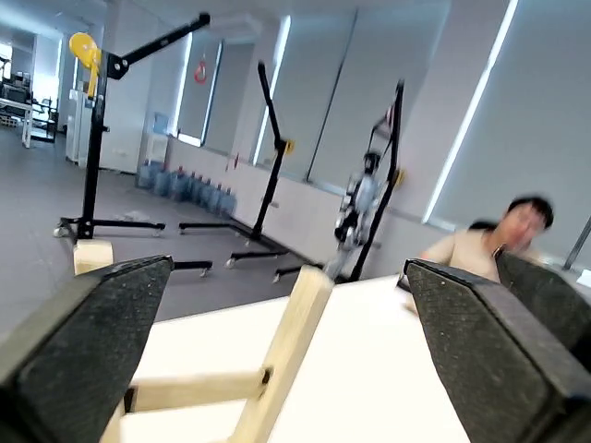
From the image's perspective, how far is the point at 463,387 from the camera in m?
0.067

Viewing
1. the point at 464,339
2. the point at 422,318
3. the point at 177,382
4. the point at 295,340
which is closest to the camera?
the point at 464,339

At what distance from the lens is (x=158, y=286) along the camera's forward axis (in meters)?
0.090

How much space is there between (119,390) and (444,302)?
0.088 m

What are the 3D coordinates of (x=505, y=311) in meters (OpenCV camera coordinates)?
(0.045, 0.015, 0.060)

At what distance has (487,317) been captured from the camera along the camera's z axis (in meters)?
0.061

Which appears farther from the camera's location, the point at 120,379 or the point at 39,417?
the point at 120,379

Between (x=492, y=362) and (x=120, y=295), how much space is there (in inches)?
3.45

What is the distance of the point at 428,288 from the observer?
0.085 metres

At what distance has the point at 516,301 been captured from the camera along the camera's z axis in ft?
0.208

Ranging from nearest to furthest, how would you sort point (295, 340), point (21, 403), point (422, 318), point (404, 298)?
point (21, 403)
point (422, 318)
point (295, 340)
point (404, 298)

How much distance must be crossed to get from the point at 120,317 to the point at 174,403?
10.0 cm

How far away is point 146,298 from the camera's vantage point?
83 millimetres

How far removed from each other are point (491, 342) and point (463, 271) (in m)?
0.024

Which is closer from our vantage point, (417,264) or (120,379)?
(120,379)

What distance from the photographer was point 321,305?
195mm

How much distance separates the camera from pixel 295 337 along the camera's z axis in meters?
0.194

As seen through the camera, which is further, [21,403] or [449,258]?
[449,258]

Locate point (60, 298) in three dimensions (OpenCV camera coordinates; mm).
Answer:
(-50, 12, 59)

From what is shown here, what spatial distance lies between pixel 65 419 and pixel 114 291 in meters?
0.027

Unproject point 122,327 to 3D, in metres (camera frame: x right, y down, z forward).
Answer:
(-0.045, 0.022, 0.072)

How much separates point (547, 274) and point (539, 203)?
1199mm

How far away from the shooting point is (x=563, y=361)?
0.049m
